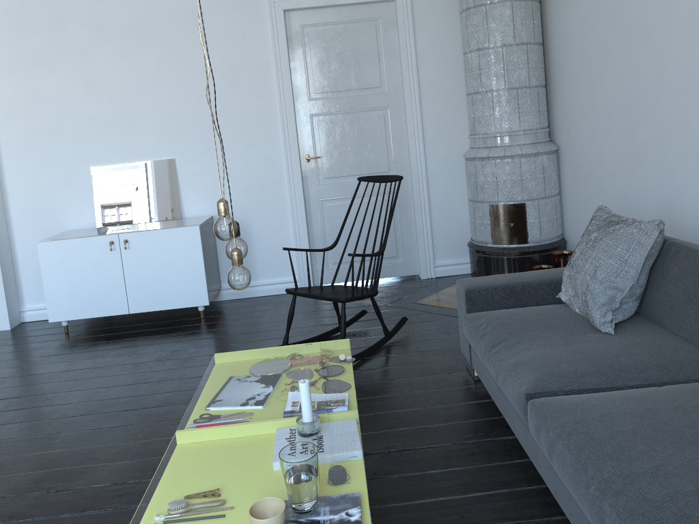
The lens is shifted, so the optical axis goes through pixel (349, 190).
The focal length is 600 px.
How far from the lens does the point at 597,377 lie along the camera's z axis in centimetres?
211

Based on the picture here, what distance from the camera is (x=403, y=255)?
5.20 m

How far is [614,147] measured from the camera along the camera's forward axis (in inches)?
146

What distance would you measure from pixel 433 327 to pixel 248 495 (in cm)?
667

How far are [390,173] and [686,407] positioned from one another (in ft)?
11.4

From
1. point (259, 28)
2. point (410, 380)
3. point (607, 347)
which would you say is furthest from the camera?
point (259, 28)

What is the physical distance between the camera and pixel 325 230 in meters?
5.16

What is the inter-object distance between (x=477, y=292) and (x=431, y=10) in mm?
2802

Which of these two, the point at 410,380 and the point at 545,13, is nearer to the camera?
the point at 410,380

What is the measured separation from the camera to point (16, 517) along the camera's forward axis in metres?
2.26

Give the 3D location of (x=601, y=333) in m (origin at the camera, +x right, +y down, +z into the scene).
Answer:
(1.04, 0.59, 2.48)

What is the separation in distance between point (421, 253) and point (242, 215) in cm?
155

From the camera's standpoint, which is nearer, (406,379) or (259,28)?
(406,379)

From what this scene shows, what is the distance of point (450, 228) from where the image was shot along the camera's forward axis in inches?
202

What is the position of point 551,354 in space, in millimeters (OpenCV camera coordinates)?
(778, 633, 2317)

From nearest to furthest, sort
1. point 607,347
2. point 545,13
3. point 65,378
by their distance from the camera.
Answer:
point 607,347 → point 65,378 → point 545,13

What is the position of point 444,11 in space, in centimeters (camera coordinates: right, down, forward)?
(79, -147, 496)

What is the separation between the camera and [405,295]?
4714 mm

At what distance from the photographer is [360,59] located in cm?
503

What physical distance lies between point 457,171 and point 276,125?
1.57m

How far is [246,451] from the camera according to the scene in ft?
29.6

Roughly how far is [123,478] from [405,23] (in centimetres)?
382

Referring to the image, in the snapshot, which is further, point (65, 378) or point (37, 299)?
point (37, 299)
